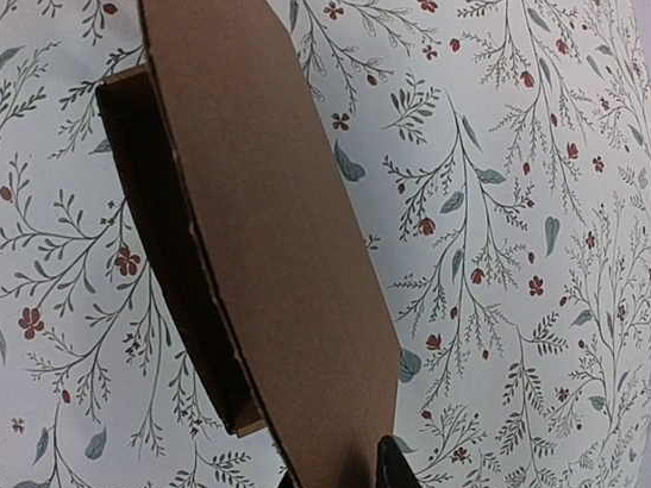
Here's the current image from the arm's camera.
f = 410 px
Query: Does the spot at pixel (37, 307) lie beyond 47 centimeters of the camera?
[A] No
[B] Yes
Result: A
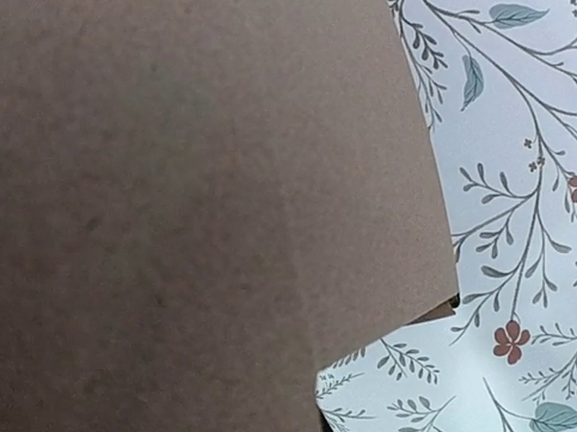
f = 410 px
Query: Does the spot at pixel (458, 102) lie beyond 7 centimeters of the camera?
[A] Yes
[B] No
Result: A
